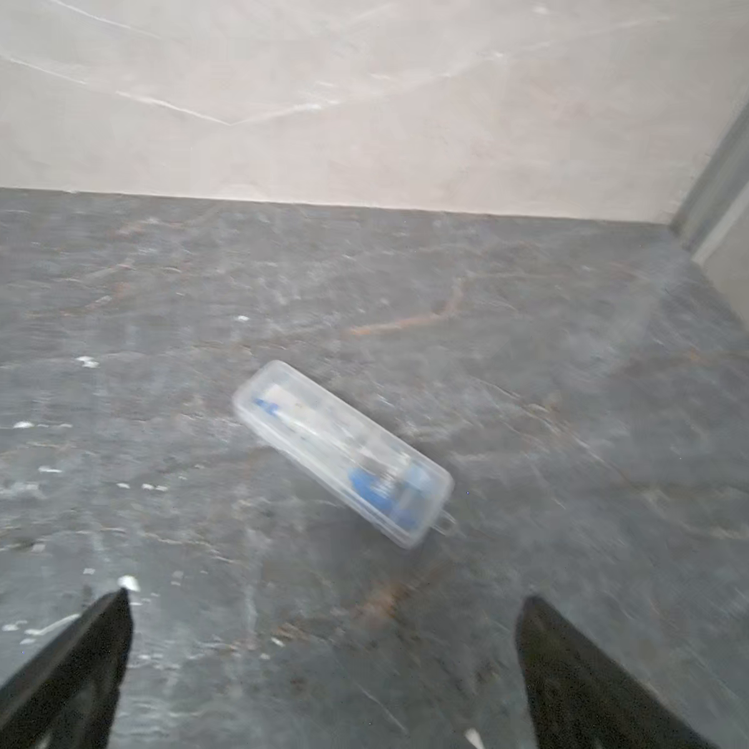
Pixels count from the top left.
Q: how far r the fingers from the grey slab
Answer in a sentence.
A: From the end effector fingertips to the grey slab it is 228 millimeters.
